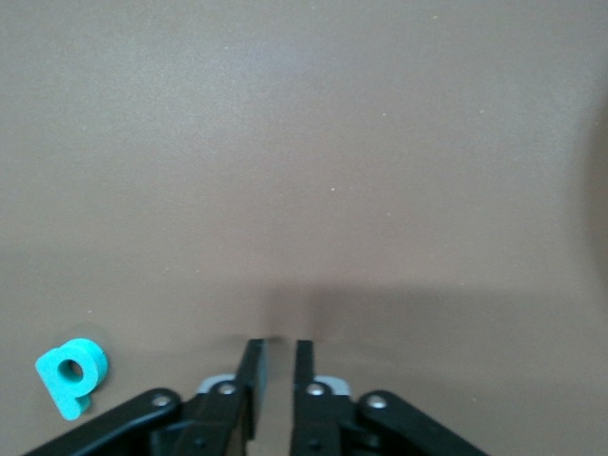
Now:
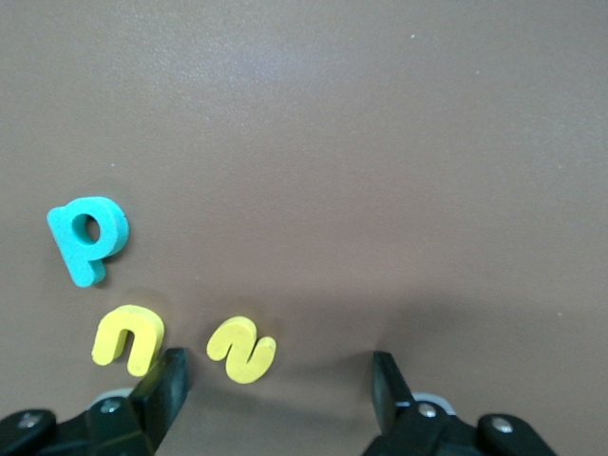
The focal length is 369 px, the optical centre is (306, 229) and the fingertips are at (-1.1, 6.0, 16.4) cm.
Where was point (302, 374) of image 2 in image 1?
out of view
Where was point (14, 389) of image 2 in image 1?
out of view
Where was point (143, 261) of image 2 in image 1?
[123, 387]
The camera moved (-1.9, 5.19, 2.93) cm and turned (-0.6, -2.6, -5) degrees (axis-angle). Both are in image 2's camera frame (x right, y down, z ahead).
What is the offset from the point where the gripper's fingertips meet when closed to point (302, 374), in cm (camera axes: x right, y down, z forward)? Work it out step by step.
Match in image 1: out of view, so can't triangulate
Estimated depth ≈ 14.7 cm
Right of the camera = (x - centre x) × depth / focal length = (302 - 306) × 14.7 / 369 = -0.2 cm
Down from the camera = (y - centre y) × depth / focal length = (374 - 229) × 14.7 / 369 = 5.8 cm
Offset = (right, down, depth) - fingertips = (-0.2, 5.8, 14.7) - (-1.1, 6.0, 16.4) = (0.9, -0.2, -1.7) cm
Between the fingers? yes
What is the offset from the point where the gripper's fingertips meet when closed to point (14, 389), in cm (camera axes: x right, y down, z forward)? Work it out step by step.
Match in image 1: out of view, so can't triangulate
Estimated depth ≈ 15.0 cm
Right of the camera ≈ -12.0 cm
Down from the camera ≈ 6.6 cm
Offset = (right, down, depth) - fingertips = (-12.0, 6.6, 15.0) - (-1.1, 6.0, 16.4) = (-10.9, 0.6, -1.4) cm
Between the fingers? no
